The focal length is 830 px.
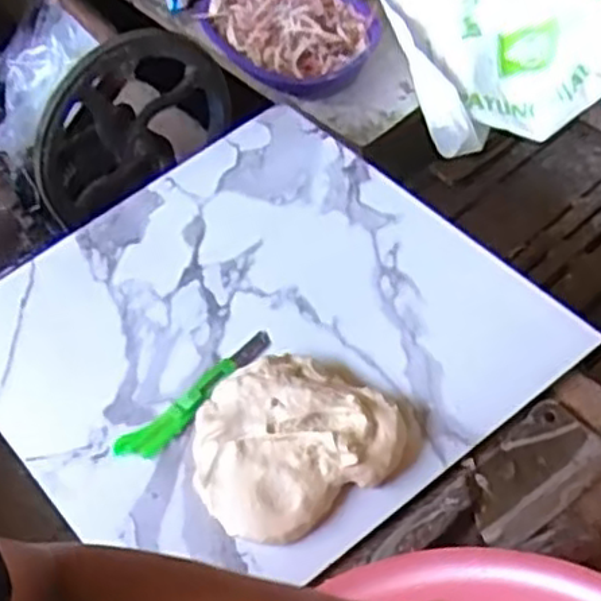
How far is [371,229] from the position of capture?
89.2 centimetres

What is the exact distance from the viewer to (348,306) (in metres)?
0.828

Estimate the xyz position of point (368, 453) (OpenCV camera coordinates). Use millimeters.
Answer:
(58, 132, 695)

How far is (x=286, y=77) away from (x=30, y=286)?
1.910ft

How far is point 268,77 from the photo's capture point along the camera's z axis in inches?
51.36

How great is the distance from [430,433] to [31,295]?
43.2cm

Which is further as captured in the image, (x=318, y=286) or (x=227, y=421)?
(x=318, y=286)

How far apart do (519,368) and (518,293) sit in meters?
0.088

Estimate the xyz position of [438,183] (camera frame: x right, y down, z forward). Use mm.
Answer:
(229, -182, 1438)

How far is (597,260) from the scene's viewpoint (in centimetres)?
133.2

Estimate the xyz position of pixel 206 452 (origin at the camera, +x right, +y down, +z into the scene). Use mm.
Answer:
(-81, 133, 704)

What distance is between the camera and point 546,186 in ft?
4.773

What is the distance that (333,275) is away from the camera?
847mm

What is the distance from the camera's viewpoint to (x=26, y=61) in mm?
993

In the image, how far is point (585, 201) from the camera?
4.616 ft

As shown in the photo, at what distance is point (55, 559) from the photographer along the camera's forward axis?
406mm

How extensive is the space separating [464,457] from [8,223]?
0.767 metres

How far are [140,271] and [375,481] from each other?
1.121 feet

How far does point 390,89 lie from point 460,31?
0.407 feet
